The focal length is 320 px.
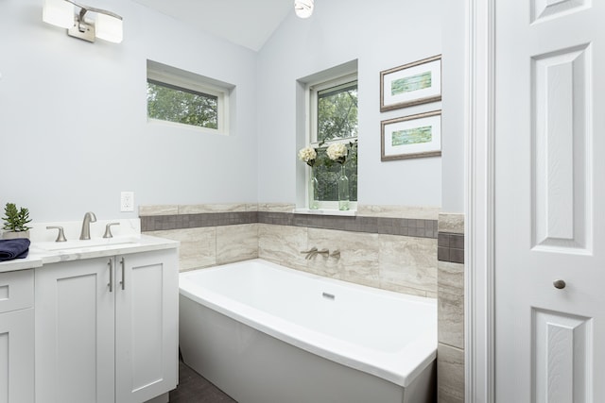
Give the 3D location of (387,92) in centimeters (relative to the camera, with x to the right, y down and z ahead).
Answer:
(56, -73, 212)

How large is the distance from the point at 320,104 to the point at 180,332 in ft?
6.91

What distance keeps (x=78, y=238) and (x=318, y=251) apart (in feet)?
5.21

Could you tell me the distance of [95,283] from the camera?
4.97ft

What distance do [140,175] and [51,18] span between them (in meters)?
1.00

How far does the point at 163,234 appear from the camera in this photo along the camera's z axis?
237cm

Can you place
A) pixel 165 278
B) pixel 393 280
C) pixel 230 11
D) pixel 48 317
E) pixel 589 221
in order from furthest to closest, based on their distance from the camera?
pixel 230 11
pixel 393 280
pixel 165 278
pixel 48 317
pixel 589 221

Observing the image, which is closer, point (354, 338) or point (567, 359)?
point (567, 359)

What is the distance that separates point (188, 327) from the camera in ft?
6.81

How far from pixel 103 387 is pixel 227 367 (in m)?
0.60

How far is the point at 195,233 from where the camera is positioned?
8.43ft

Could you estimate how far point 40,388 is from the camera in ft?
4.45

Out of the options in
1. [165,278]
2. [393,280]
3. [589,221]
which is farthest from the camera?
[393,280]

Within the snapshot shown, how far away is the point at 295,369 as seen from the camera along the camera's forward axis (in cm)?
142

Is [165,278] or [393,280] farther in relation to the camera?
[393,280]

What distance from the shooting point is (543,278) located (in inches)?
40.9

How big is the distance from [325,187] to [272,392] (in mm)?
1590

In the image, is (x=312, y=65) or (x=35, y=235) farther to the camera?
(x=312, y=65)

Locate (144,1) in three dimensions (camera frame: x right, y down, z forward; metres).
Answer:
(-1.11, -1.41, 2.25)

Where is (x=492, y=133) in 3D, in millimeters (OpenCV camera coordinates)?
(663, -238, 1120)

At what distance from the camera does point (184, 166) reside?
2.52m

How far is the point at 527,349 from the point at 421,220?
99 cm

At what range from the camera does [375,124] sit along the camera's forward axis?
86.7 inches
